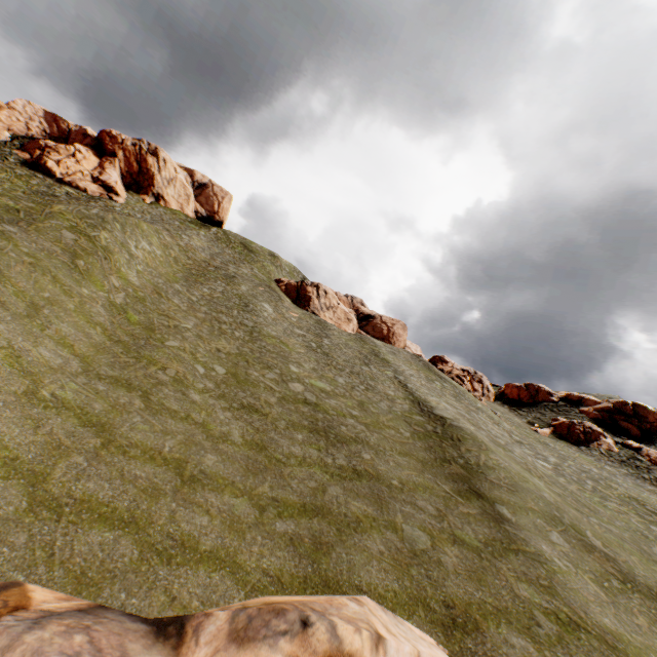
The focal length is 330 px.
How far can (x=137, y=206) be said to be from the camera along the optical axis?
176 feet

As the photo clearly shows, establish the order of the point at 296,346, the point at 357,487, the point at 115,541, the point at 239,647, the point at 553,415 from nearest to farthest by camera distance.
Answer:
the point at 239,647 → the point at 115,541 → the point at 357,487 → the point at 296,346 → the point at 553,415

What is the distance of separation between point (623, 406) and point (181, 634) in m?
63.9

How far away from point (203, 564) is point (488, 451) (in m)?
20.0

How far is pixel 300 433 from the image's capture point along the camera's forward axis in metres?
18.6

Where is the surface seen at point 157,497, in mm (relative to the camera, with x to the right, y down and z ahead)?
(-5561, 5494, 10688)

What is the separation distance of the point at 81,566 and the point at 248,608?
453 centimetres

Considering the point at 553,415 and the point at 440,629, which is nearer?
the point at 440,629

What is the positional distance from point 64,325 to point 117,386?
438cm

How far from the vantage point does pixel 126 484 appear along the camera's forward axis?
10602mm

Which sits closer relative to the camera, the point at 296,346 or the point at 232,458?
the point at 232,458

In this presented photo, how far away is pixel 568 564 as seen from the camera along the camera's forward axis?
14.9 meters

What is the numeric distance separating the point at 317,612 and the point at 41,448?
31.1 feet

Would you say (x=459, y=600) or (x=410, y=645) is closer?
(x=410, y=645)

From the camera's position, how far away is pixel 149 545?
29.6 feet

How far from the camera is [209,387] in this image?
63.4ft

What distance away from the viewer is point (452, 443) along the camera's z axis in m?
23.1

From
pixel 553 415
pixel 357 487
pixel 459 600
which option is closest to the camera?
pixel 459 600

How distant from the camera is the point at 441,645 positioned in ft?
31.0

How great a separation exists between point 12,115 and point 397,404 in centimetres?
7584

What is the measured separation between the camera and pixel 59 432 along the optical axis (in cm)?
1098

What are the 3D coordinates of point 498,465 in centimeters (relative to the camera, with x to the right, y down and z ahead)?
(1108, 894, 2142)

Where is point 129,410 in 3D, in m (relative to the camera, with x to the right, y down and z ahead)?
(-8.44, 3.47, 13.95)
